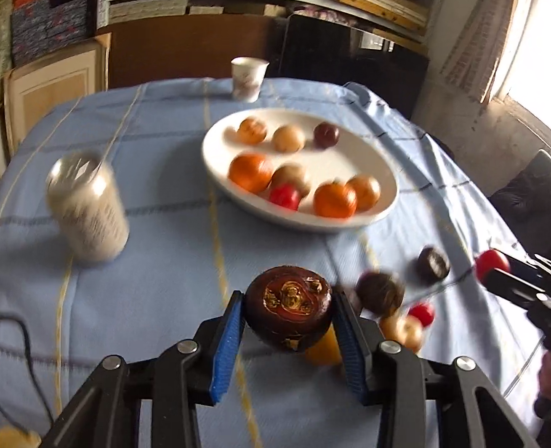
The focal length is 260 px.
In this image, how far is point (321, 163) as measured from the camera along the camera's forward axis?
14.22 inches

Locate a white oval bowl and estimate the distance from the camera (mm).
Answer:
[304, 223], 234 mm

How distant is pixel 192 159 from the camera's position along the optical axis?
32.7cm

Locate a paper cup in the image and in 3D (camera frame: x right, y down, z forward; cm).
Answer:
[250,77], at (-5.2, -28.6, 44.7)

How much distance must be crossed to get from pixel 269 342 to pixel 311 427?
0.340ft

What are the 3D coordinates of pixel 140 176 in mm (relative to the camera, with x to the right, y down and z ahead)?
(-169, -60, 290)

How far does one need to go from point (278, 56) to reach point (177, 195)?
1.196m

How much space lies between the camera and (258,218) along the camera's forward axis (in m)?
0.273

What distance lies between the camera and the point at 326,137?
1.201 feet

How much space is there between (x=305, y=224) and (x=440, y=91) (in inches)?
66.87

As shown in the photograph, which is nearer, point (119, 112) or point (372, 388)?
point (372, 388)

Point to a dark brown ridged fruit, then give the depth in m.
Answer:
(288, 319), 0.104 m

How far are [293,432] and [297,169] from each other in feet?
0.794

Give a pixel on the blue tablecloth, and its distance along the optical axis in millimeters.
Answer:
(174, 260), 223 millimeters

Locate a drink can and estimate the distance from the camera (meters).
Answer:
(88, 210), 0.159 meters

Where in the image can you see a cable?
(1, 317)

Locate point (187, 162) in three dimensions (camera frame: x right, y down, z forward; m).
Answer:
(-0.116, -0.081, 0.321)

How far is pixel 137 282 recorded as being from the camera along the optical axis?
0.201m

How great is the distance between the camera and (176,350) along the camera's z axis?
0.246 feet

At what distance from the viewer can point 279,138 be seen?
34.4cm

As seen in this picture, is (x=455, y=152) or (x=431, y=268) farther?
(x=455, y=152)

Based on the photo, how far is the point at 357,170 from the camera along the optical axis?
0.364 m

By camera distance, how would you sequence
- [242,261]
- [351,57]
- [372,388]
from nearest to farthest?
[372,388] < [242,261] < [351,57]
